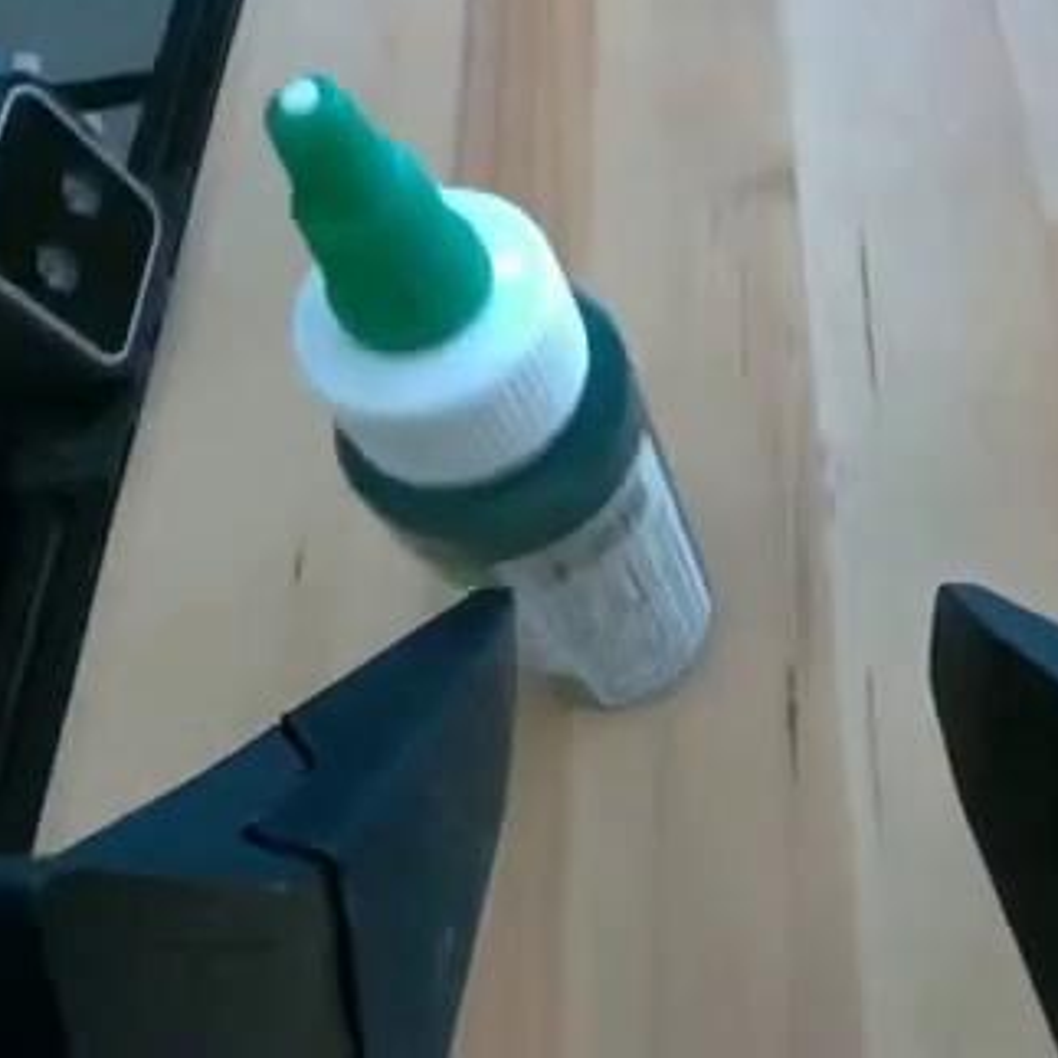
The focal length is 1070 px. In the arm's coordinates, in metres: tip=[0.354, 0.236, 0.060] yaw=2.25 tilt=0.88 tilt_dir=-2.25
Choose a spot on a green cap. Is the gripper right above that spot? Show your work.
Green cap: at (394, 244)
Spot straight below the gripper: (822, 781)
Error right in the image ≈ -0.023 m
Error up in the image ≈ 0.025 m
Image right, in the arm's axes = (cos(yaw), sin(yaw)) = (cos(2.25), sin(2.25)) = (-0.628, 0.778)
Image up, in the arm's axes = (-sin(yaw), cos(yaw)) = (-0.778, -0.628)
Move = error right × image right + error up × image up = -0.023 × (-0.628, 0.778) + 0.025 × (-0.778, -0.628) = (-0.005, -0.034) m
Target = tip + move = (0.354, 0.236) + (-0.005, -0.034) = (0.349, 0.202) m
Distance to move = √((-0.005)² + (-0.034)²) = 0.034 m
Lined up (within 0.02 m)? 0.034 ≥ 0.02, so no
